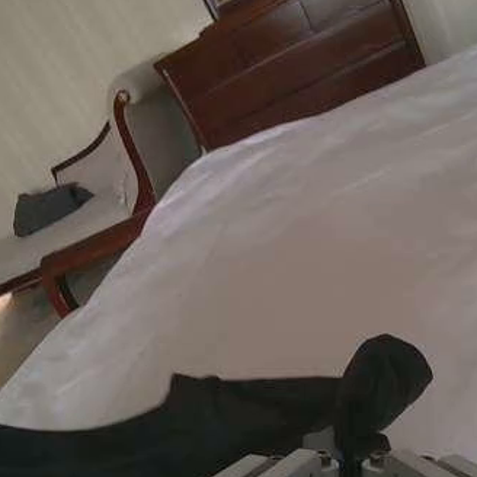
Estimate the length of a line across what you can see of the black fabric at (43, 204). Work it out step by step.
Actual size ≈ 45.0 cm
Edges: (13, 220), (81, 186)
Size in the image = √((81 - 13)² + (220 - 186)²) = 76 px
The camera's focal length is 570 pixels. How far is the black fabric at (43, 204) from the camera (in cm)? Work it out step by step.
Distance = focal length · actual size / size in the image = 570 · 45.0 / 76 = 337.5 cm
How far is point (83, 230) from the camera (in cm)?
291.8
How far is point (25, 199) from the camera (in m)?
3.395
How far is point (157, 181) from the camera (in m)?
2.804
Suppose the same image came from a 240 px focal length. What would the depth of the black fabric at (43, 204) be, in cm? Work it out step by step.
Distance = focal length · actual size / size in the image = 240 · 45.0 / 76 = 142.1 cm
